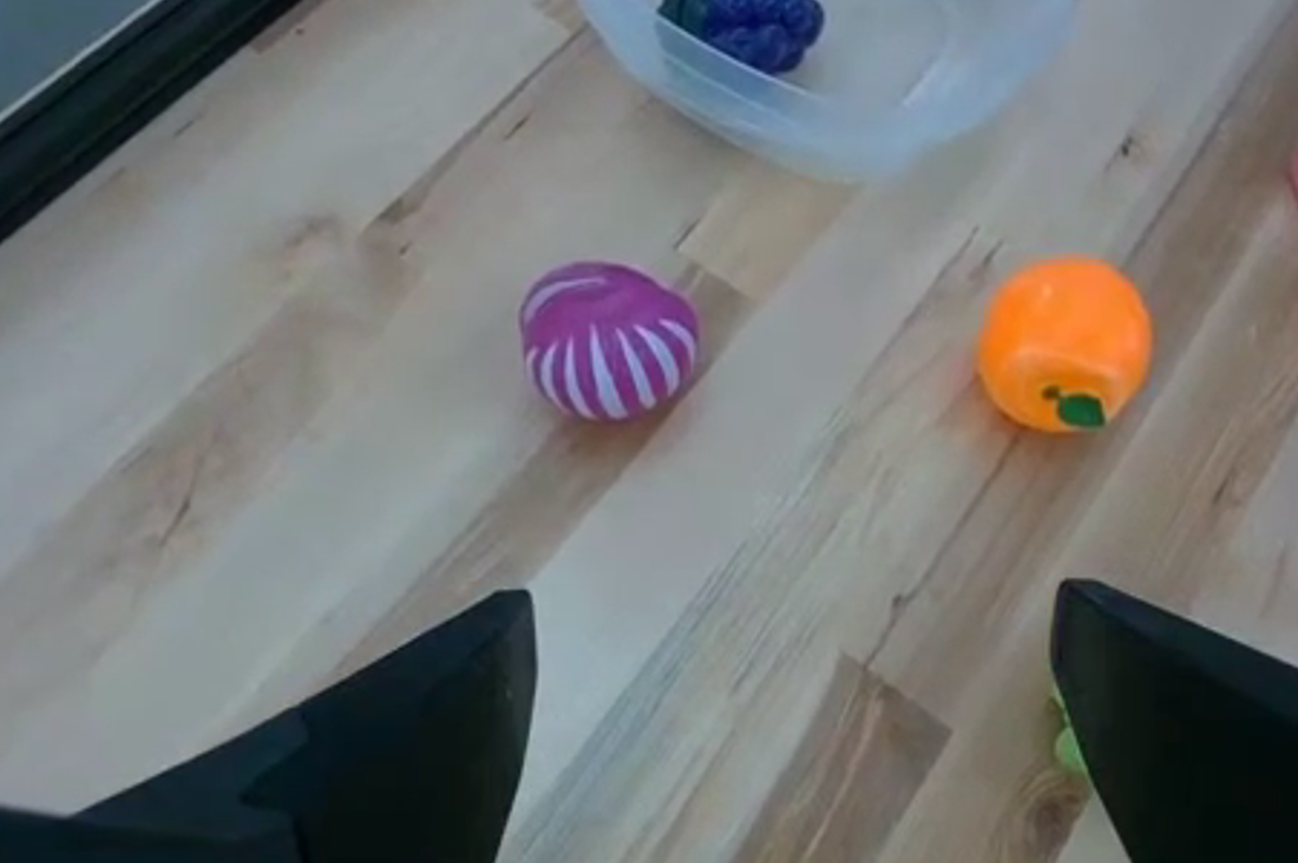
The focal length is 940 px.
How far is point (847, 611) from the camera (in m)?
0.294
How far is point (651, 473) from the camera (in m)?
0.307
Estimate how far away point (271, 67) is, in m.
0.357
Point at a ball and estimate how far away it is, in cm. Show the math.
Location: (611, 329)
Opposite edges: (525, 342), (697, 342)
Size in the image = 697 - 525 = 172 px
Physical size ~ 5.2 cm
Distance = focal length * physical size / size in the image = 940 * 5.2 / 172 = 28.4 cm
